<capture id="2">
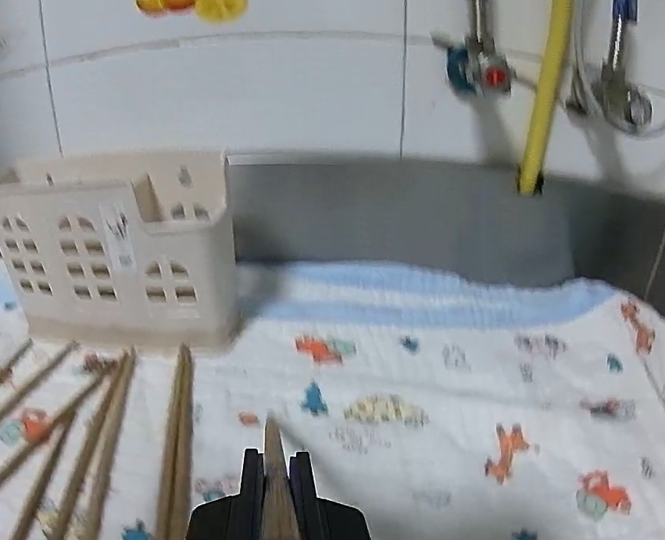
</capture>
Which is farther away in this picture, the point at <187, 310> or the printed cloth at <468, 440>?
The point at <187, 310>

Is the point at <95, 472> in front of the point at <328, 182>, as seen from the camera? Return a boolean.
True

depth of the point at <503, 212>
432 mm

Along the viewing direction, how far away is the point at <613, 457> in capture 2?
268 mm

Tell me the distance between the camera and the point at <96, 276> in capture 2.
319 mm

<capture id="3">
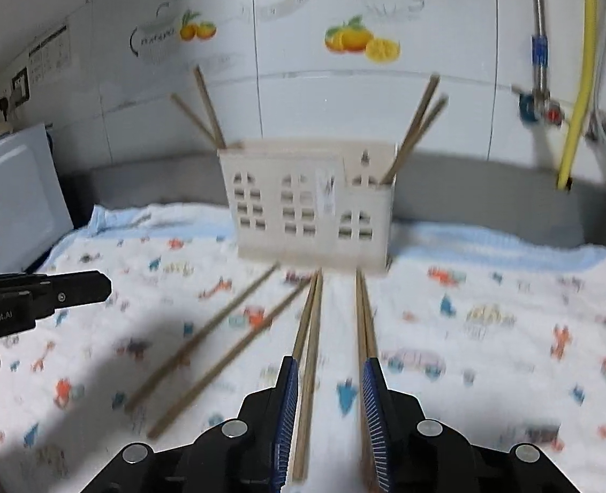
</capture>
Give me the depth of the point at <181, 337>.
308 mm

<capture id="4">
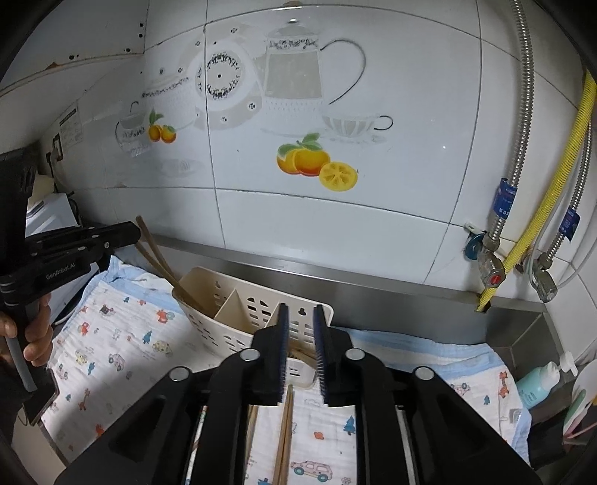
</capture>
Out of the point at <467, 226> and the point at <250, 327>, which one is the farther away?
The point at <250, 327>

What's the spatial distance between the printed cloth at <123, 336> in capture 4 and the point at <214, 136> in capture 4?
403 mm

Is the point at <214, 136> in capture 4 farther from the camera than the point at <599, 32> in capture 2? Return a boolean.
False

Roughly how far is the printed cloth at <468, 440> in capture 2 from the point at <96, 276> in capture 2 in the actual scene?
280 mm

